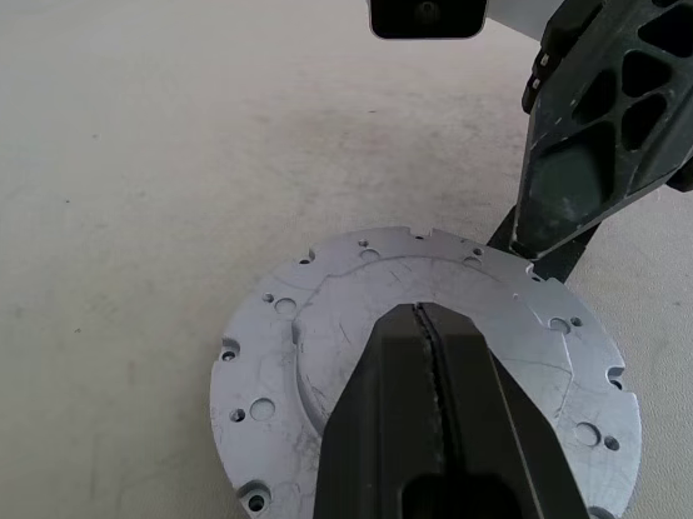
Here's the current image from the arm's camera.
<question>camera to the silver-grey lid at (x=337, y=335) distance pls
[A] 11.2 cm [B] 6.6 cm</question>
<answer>[A] 11.2 cm</answer>
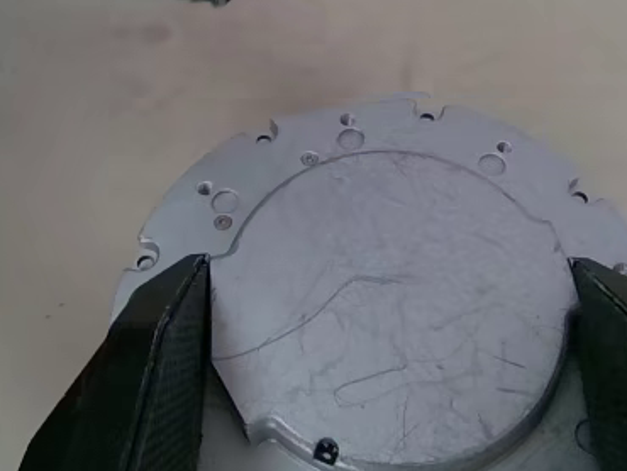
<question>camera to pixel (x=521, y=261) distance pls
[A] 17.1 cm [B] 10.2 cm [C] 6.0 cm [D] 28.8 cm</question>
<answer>[B] 10.2 cm</answer>
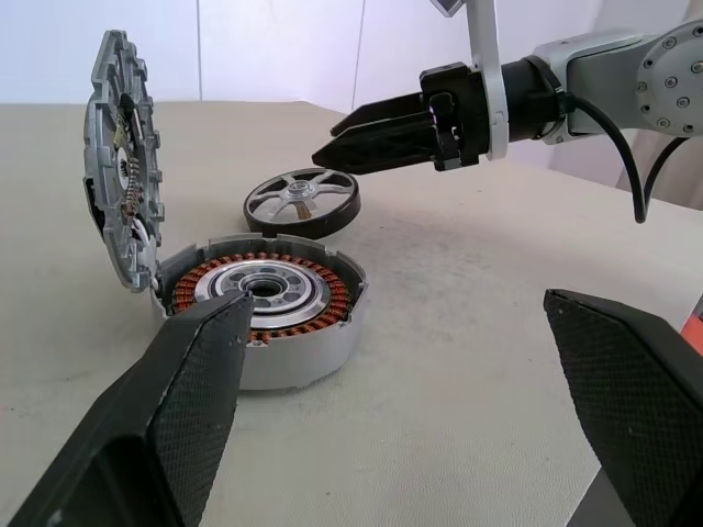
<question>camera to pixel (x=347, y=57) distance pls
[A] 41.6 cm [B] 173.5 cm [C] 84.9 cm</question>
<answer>[C] 84.9 cm</answer>
